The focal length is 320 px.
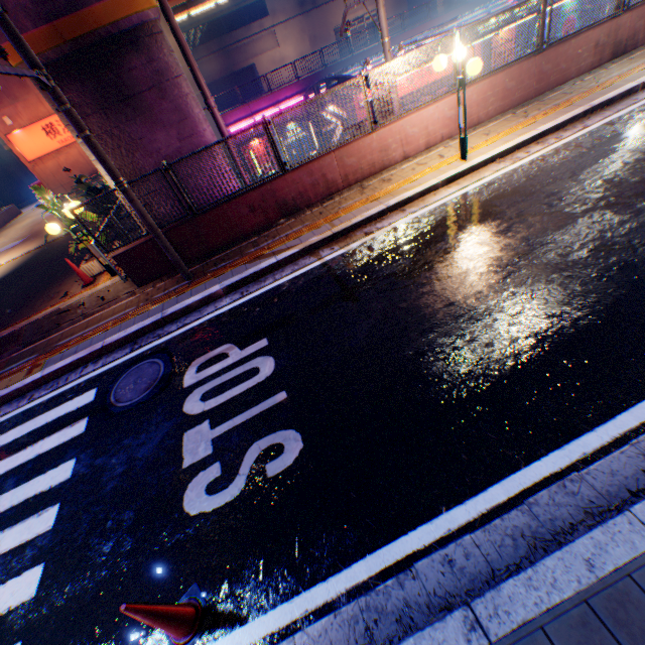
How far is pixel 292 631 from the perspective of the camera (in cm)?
268

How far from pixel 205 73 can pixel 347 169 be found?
4432 centimetres

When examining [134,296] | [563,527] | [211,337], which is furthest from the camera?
[134,296]

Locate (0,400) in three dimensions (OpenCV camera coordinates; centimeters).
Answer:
(-676, 164, 677)

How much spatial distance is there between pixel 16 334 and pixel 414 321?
1009 cm

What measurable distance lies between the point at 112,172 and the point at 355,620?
7.71m

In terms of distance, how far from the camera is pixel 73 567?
3.70 metres

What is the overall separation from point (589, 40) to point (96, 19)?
12164 millimetres

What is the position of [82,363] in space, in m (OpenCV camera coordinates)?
(-5.16, 0.88, 6.92)

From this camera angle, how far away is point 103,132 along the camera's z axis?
7.74 metres

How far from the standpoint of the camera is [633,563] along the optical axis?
2193 mm

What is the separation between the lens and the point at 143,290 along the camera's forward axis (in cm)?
828

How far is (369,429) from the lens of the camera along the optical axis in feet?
12.3

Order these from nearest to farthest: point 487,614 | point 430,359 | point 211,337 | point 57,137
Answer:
point 487,614
point 430,359
point 211,337
point 57,137

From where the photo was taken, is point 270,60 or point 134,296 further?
point 270,60

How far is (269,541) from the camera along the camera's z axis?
3230mm

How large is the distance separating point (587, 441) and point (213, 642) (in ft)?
12.4

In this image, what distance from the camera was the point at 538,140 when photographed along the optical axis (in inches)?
301

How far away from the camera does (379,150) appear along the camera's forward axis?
8492 mm

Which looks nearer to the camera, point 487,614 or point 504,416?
point 487,614

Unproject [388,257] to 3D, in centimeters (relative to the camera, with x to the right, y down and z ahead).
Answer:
(127, -125, 619)

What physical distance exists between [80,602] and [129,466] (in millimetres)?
1469
